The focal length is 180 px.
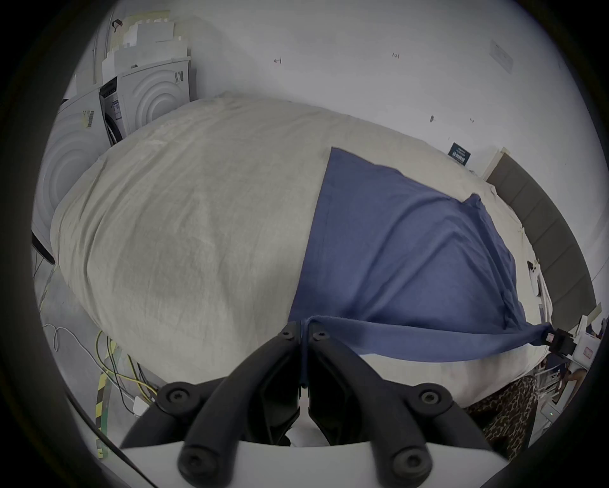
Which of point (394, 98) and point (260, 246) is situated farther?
point (394, 98)

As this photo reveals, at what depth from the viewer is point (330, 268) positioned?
21.6 centimetres

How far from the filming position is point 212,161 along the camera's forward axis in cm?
31.1

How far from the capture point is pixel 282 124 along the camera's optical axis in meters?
0.48

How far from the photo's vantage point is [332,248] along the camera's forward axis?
23.4cm

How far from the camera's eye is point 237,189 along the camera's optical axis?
272 mm

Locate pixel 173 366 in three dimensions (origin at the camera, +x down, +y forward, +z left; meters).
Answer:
(0.124, 0.122, 0.134)

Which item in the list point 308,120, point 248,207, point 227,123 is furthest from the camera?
point 308,120

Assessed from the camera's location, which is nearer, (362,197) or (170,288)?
(170,288)

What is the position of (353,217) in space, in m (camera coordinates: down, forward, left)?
(-0.043, 0.274, -0.076)

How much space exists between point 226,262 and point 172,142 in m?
0.44

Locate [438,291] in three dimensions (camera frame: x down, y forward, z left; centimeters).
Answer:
(7.3, 22.5, -20.9)

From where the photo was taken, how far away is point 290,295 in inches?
7.49

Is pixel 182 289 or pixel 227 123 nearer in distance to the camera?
pixel 182 289

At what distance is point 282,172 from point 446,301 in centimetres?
35.9

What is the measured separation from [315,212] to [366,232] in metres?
0.08

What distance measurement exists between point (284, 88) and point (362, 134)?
2.218 ft

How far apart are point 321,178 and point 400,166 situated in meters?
0.29

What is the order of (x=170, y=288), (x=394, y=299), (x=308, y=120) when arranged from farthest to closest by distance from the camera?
(x=308, y=120), (x=394, y=299), (x=170, y=288)

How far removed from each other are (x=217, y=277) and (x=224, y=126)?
0.48 m

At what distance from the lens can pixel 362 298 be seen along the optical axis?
0.20 m

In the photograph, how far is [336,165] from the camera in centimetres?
35.7

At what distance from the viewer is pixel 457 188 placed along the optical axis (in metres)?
0.48
